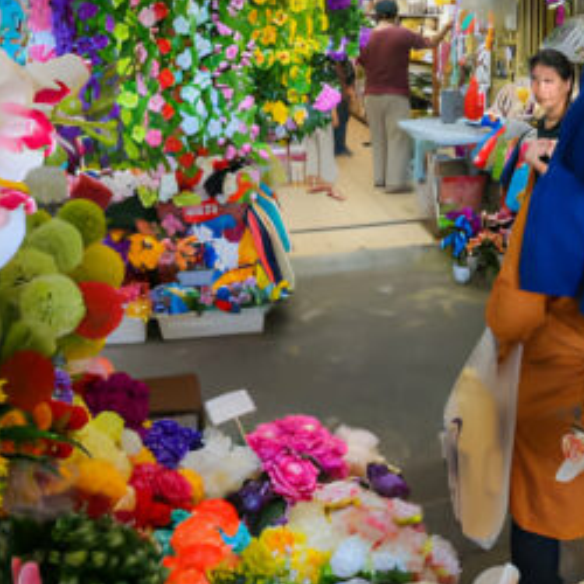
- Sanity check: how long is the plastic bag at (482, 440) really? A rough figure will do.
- 42 cm
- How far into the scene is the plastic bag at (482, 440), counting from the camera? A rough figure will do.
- 225 cm
